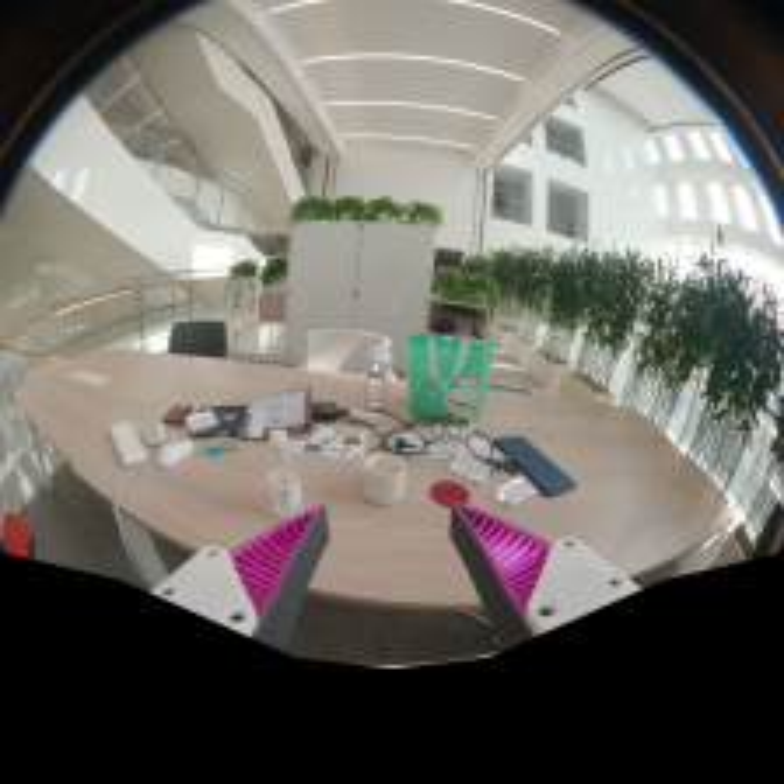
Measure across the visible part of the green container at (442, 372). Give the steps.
Real span ≈ 24.2 cm
Edge pixels: (407, 373), (484, 381)
Span in pixels = √((484 - 407)² + (381 - 373)²) = 77 px
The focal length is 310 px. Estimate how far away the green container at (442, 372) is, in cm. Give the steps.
Depth = focal length × real span / span in pixels = 310 × 24.2 / 77 = 97.4 cm
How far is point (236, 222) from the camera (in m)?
5.100
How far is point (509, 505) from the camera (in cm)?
61.0
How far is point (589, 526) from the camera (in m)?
0.529
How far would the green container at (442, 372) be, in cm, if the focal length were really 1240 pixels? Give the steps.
Depth = focal length × real span / span in pixels = 1240 × 24.2 / 77 = 389.7 cm
